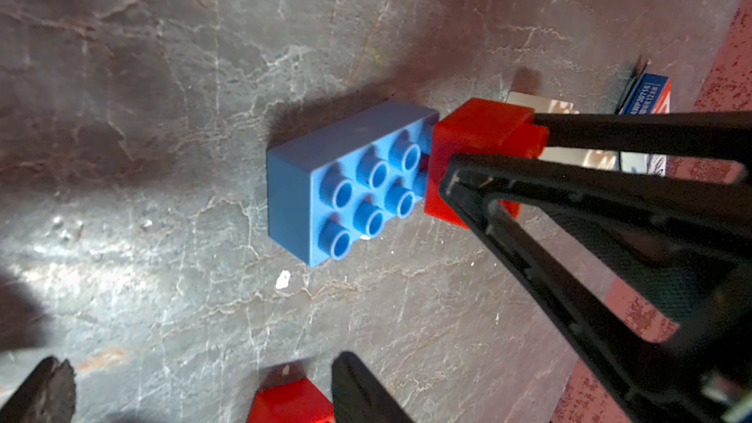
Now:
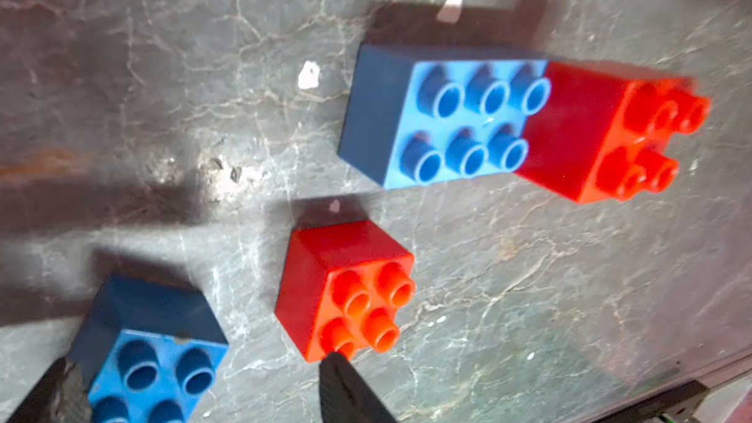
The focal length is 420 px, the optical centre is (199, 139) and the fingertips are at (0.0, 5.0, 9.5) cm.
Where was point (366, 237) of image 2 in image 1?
[305, 392]
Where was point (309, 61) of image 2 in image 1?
[284, 270]
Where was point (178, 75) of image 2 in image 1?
[205, 287]
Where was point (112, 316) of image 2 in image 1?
out of view
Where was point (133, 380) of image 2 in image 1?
out of view
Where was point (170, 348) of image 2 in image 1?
out of view
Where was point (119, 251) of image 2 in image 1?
out of view
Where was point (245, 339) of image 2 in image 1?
out of view
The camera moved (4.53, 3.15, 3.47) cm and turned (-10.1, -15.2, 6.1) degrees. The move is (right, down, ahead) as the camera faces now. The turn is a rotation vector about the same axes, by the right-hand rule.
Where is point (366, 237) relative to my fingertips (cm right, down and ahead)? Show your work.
Same point in image 1: (305, 392)
Lens distortion: small
With the camera's turn undone = (305, 392) rotated by (10.1, 15.2, -6.1) degrees = (444, 303)
Disparity in x = 444 − 366 = 78 px
Pixels from centre = 444 − 199 = 245 px
Depth = (focal length × move right − pixels from centre × move ahead) ÷ disparity = (420 × 4.53 − 245 × 3.47) ÷ 78 = (1902.6 − 850.15) ÷ 78 = 1052.45 ÷ 78 = 13.5 cm
Right of the camera ≈ 5.4 cm
Down from the camera ≈ 2.9 cm
Offset = (right, down, depth) − fingertips = (5.4, 2.9, 13.5) − (0.0, 5.0, 9.5) = (5.4, -2.1, 4.0) cm
Would closing now pinch that exact spot? no
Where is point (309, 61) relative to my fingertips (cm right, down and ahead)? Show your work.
Same point in image 1: (284, 270)
Lens distortion: small, but non-square pixels can throw off triangulation
Depth by eye ≈ 10.9 cm
Right of the camera = (x − centre x) × depth ÷ focal length = (309 − 199) × 10.9 ÷ 420 = 2.9 cm
Down from the camera = (y − centre y) × depth ÷ focal length = (61 − 139) × 10.9 ÷ 420 = -2.0 cm
Offset = (right, down, depth) − fingertips = (2.9, -2.0, 10.9) − (0.0, 5.0, 9.5) = (2.9, -7.0, 1.4) cm
Would closing now pinch that exact spot? no
